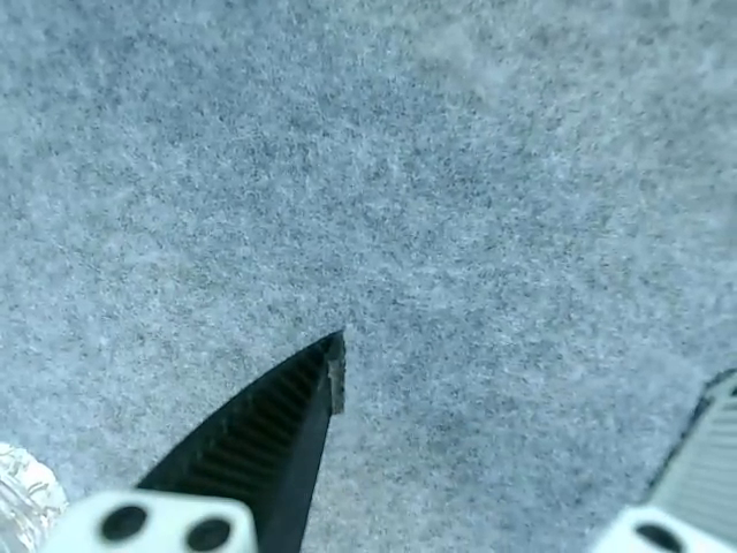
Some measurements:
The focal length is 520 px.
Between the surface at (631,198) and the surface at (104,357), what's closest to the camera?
Comparing the surface at (631,198) and the surface at (104,357), the smaller distance from the camera belongs to the surface at (631,198).
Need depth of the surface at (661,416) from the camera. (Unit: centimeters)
The surface at (661,416) has a depth from the camera of 15.9 cm.
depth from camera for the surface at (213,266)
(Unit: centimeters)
In camera coordinates, the surface at (213,266) has a depth of 16.0 cm.
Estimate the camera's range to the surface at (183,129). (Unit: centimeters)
Seen from the camera, the surface at (183,129) lies at a depth of 14.7 cm.
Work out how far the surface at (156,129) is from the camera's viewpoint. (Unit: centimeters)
The camera is separated from the surface at (156,129) by 14.8 cm.
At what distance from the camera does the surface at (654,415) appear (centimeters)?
Seen from the camera, the surface at (654,415) lies at a depth of 16.0 cm.
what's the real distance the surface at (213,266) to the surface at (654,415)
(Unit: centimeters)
The surface at (213,266) and the surface at (654,415) sit about 14.2 cm from each other.
